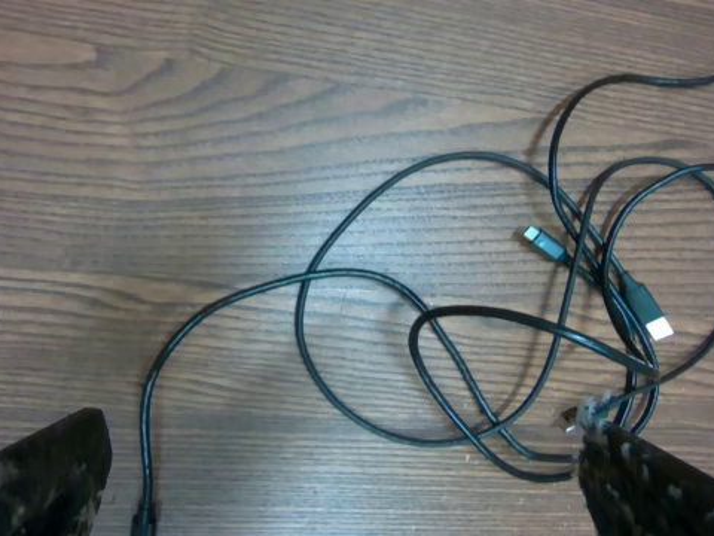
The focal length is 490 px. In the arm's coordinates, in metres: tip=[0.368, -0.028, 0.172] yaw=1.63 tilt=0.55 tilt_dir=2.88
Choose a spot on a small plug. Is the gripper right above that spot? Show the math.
Small plug: pixel (545, 243)
Where the gripper would land: (289, 347)
Error right in the image ≈ 0.155 m
Error up in the image ≈ 0.063 m
Image right, in the arm's axes = (cos(yaw), sin(yaw)) = (cos(1.63), sin(1.63)) = (-0.059, 0.998)
Image up, in the arm's axes = (-sin(yaw), cos(yaw)) = (-0.998, -0.059)
Move = error right · image right + error up · image up = 0.155 · (-0.059, 0.998) + 0.063 · (-0.998, -0.059) = (-0.072, 0.151) m
Target = tip + move = (0.368, -0.028) + (-0.072, 0.151) = (0.296, 0.123) m
Distance to move = √((-0.072)² + 0.151²) = 0.167 m
Lined up (within 0.02 m)? 0.167 ≥ 0.02, so no
